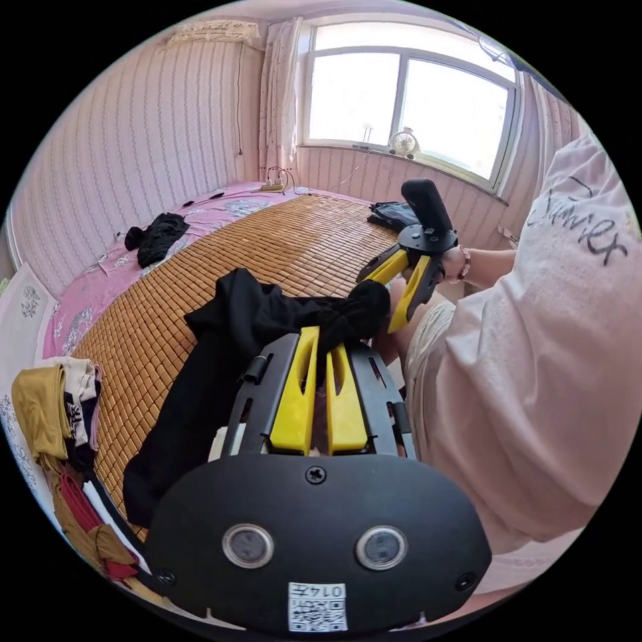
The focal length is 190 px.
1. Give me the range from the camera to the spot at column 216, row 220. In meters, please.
0.982
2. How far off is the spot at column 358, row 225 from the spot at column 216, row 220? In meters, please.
0.889
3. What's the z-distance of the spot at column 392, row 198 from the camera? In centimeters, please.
157.0
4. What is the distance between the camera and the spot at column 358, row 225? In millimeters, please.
956
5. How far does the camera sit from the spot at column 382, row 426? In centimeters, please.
6.6
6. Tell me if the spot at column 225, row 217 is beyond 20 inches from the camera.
yes
